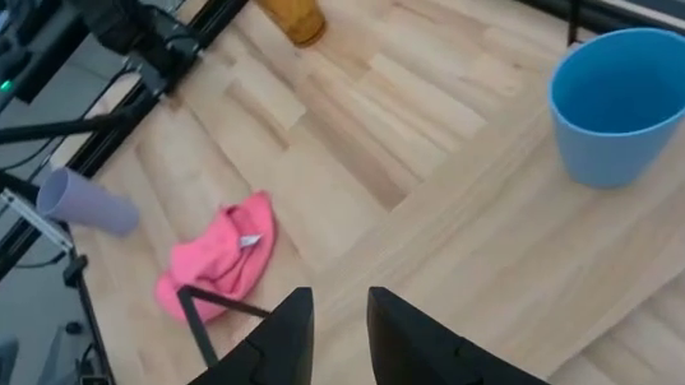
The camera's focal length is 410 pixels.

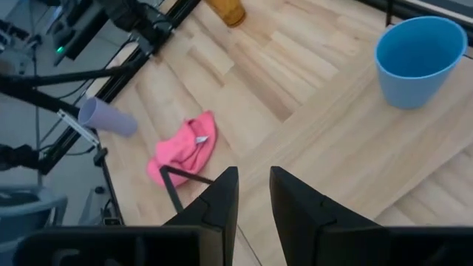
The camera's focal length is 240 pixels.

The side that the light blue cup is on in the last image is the right.
